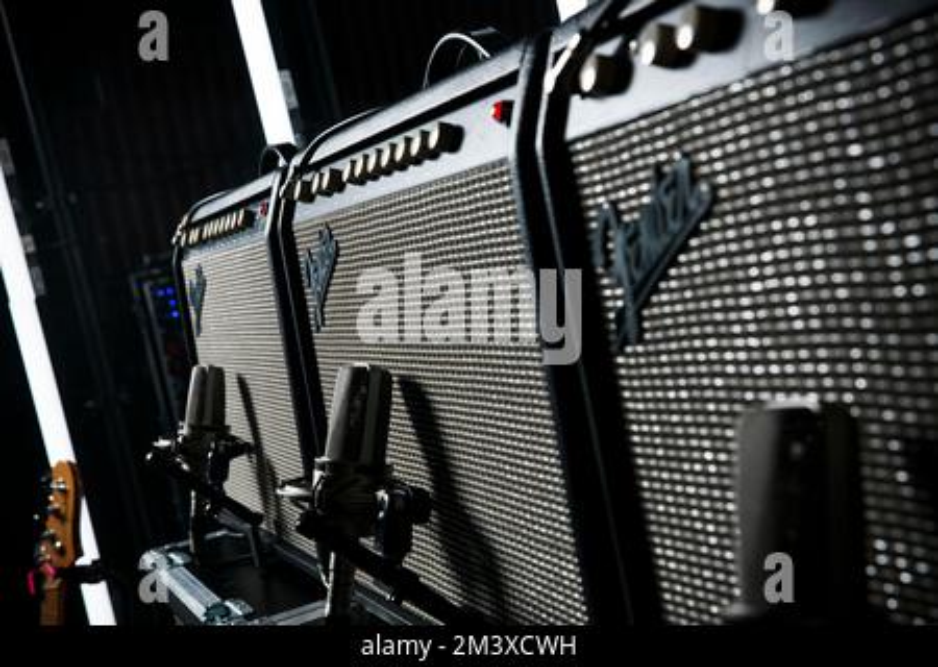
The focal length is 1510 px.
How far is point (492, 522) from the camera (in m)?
0.990
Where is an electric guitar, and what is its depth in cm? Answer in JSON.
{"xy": [57, 540], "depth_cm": 220.5}
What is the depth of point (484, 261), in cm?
94.0
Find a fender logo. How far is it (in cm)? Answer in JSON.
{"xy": [649, 240], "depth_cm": 80.2}
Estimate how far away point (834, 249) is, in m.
0.718
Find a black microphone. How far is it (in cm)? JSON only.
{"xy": [353, 470], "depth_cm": 105.1}
